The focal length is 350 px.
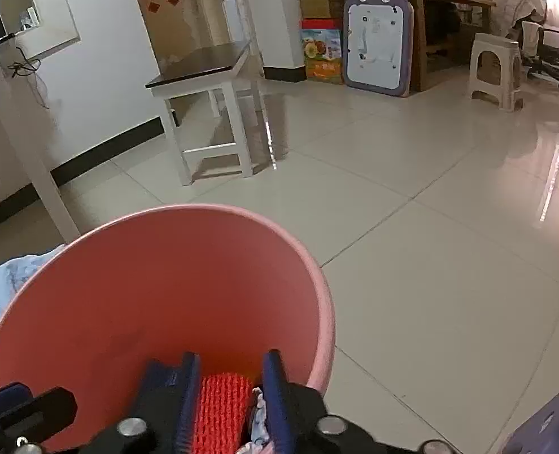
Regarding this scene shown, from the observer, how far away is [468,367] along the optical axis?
0.623 meters

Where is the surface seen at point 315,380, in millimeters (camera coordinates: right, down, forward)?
(15, 59, 125)

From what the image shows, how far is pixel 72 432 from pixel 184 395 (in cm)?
20.6

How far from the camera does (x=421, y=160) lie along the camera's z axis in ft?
4.408

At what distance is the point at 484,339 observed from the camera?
67.1 centimetres

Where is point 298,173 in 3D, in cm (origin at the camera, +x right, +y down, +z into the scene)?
(7.6, -21.1, 135.1)

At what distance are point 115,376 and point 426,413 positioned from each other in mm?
572

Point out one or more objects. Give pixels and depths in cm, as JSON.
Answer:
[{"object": "small bench", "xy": [219, 78], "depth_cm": 111.5}]

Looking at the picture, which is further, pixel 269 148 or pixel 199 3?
pixel 199 3

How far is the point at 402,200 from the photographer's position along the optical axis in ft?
3.708

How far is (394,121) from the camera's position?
5.598 ft

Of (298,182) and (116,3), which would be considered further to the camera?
(116,3)

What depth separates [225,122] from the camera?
1930mm

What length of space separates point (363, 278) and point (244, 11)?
252.4 cm

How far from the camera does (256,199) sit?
4.045 feet

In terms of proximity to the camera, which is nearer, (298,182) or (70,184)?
(298,182)

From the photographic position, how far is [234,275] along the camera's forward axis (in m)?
0.258

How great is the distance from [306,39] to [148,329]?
255.5cm
